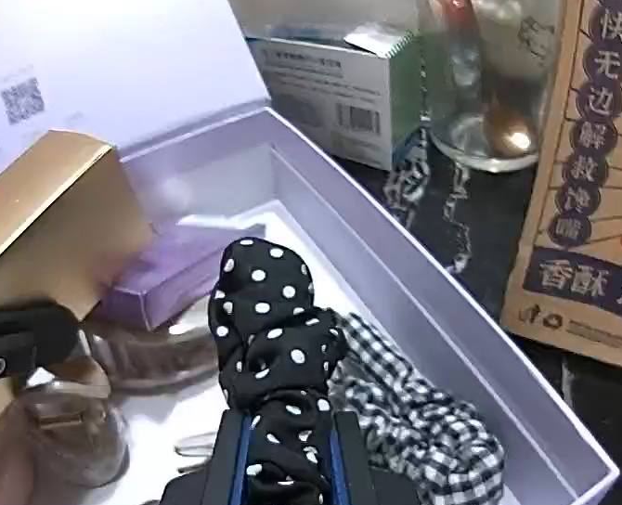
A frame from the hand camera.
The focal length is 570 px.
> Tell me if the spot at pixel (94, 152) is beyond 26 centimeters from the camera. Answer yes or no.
No
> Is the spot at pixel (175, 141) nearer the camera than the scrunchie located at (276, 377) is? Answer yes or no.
No
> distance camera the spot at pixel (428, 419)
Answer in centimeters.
Approx. 17.4 centimeters
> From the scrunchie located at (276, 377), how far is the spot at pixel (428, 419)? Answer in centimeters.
Approx. 7.7 centimeters
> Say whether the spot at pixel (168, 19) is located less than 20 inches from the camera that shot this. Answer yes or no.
Yes
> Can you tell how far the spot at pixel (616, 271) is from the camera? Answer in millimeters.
Approx. 180 millimeters
